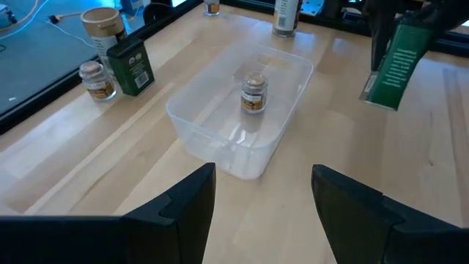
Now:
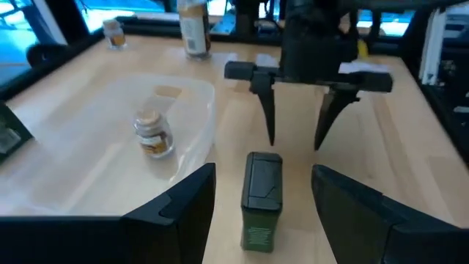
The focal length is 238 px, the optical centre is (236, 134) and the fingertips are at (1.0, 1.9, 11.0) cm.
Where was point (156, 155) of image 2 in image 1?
[251, 111]
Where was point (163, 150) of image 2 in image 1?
[259, 108]
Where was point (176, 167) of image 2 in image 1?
[261, 124]
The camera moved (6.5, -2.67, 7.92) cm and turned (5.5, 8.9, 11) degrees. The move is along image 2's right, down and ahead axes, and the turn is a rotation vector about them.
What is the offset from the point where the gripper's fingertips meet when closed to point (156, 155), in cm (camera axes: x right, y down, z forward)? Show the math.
Match in image 1: (251, 111)
Lens distortion: small
Without the rotation = (251, 111) rotated by (-5.5, -8.9, -11) degrees = (212, 135)
Parallax in x = 212 - 156 = 56 px
Pixels from centre = 212 - 236 = -24 px
Depth = (focal length * move right - pixels from centre * move ahead) / parallax = (238 * 6.5 - (-24) * 7.92) / 56 = (1547 - (-190.08)) / 56 = 1737.08 / 56 = 31.0 cm
Right of the camera = (x - centre x) * depth / focal length = (156 - 236) * 31.0 / 238 = -10.4 cm
Down from the camera = (y - centre y) * depth / focal length = (155 - 134) * 31.0 / 238 = 2.7 cm
From the fingertips = (right, down, depth) - fingertips = (-10.4, 2.7, 31.0) - (1.0, 1.9, 11.0) = (-11.4, 0.8, 20.0) cm
Is that point where the fingertips would close? no
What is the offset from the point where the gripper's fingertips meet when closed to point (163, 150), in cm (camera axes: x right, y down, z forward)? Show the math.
Match in image 1: (259, 108)
Lens distortion: small
Without the rotation = (259, 108) rotated by (-5.5, -8.9, -11) degrees = (219, 131)
Parallax in x = 219 - 163 = 56 px
Pixels from centre = 219 - 236 = -17 px
Depth = (focal length * move right - pixels from centre * move ahead) / parallax = (238 * 6.5 - (-17) * 7.92) / 56 = (1547 - (-134.64)) / 56 = 1681.64 / 56 = 30.0 cm
Right of the camera = (x - centre x) * depth / focal length = (163 - 236) * 30.0 / 238 = -9.2 cm
Down from the camera = (y - centre y) * depth / focal length = (150 - 134) * 30.0 / 238 = 2.0 cm
From the fingertips = (right, down, depth) - fingertips = (-9.2, 2.0, 30.0) - (1.0, 1.9, 11.0) = (-10.2, 0.1, 19.0) cm
Is that point where the fingertips would close? no
